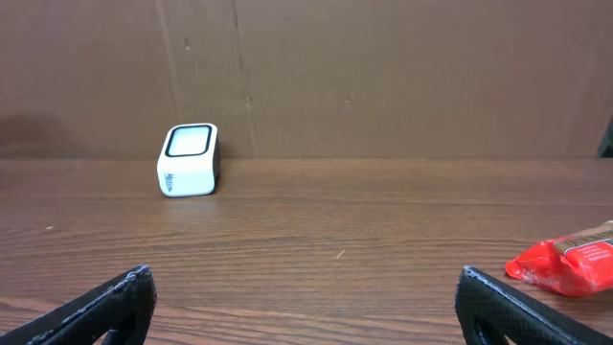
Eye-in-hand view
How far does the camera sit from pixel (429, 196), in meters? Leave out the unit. 0.484
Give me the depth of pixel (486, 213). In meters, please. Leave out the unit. 0.437
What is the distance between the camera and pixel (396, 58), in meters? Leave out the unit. 0.540
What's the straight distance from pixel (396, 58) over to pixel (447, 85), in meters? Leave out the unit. 0.106
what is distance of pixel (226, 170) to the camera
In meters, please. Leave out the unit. 0.603
